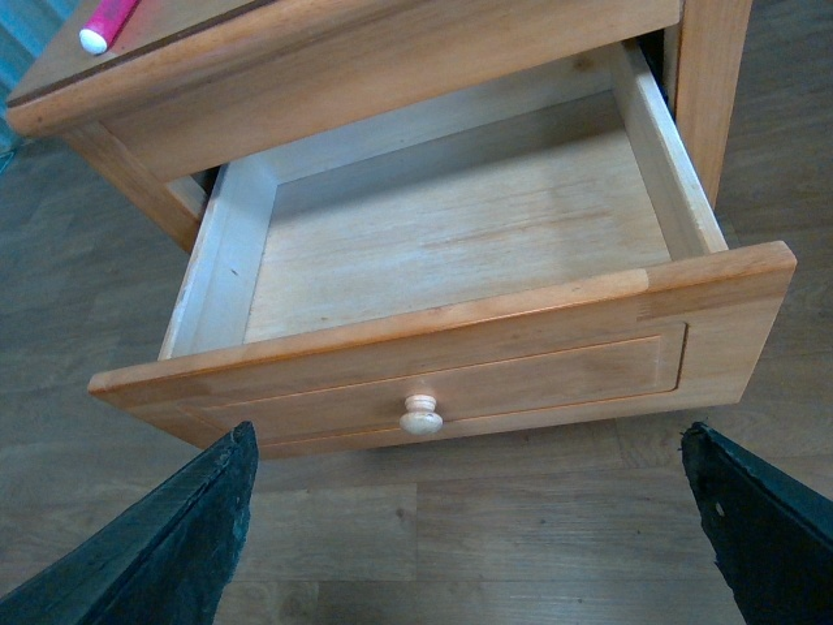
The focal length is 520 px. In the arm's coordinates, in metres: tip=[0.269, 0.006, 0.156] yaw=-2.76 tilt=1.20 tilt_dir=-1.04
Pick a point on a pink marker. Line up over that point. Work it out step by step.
Pink marker: at (111, 22)
Where the gripper would land: below the image
Gap right in the image ≈ -0.213 m
Gap up in the image ≈ 0.304 m
Image right, in the arm's axes = (cos(yaw), sin(yaw)) = (cos(-2.76), sin(-2.76)) = (-0.928, -0.372)
Image up, in the arm's axes = (-sin(yaw), cos(yaw)) = (0.372, -0.928)
Move = gap right × image right + gap up × image up = -0.213 × (-0.928, -0.372) + 0.304 × (0.372, -0.928) = (0.311, -0.203) m
Goal = tip + move = (0.269, 0.006) + (0.311, -0.203) = (0.580, -0.197) m
Distance to move = √(0.311² + (-0.203)²) = 0.371 m
Lined up to begin with (within 0.02 m)? 0.371 ≥ 0.02, so no
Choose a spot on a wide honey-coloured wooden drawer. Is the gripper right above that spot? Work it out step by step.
Wide honey-coloured wooden drawer: at (522, 376)
Where the gripper would land: below the image
Gap right in the image ≈ -0.008 m
Gap up in the image ≈ 0.103 m
Image right, in the arm's axes = (cos(yaw), sin(yaw)) = (cos(-2.76), sin(-2.76)) = (-0.928, -0.372)
Image up, in the arm's axes = (-sin(yaw), cos(yaw)) = (0.372, -0.928)
Move = gap right × image right + gap up × image up = -0.008 × (-0.928, -0.372) + 0.103 × (0.372, -0.928) = (0.046, -0.093) m
Goal = tip + move = (0.269, 0.006) + (0.046, -0.093) = (0.315, -0.087) m
Distance to move = √(0.046² + (-0.093)²) = 0.104 m
Lined up (within 0.02 m)? 0.104 ≥ 0.02, so no
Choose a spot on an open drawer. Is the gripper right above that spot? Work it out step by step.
Open drawer: at (443, 376)
Where the gripper would land: below the image
Gap right in the image ≈ -0.048 m
Gap up in the image ≈ 0.102 m
Image right, in the arm's axes = (cos(yaw), sin(yaw)) = (cos(-2.76), sin(-2.76)) = (-0.928, -0.372)
Image up, in the arm's axes = (-sin(yaw), cos(yaw)) = (0.372, -0.928)
Move = gap right × image right + gap up × image up = -0.048 × (-0.928, -0.372) + 0.102 × (0.372, -0.928) = (0.082, -0.077) m
Goal = tip + move = (0.269, 0.006) + (0.082, -0.077) = (0.351, -0.071) m
Distance to move = √(0.082² + (-0.077)²) = 0.112 m
Lined up (within 0.02 m)? 0.112 ≥ 0.02, so no
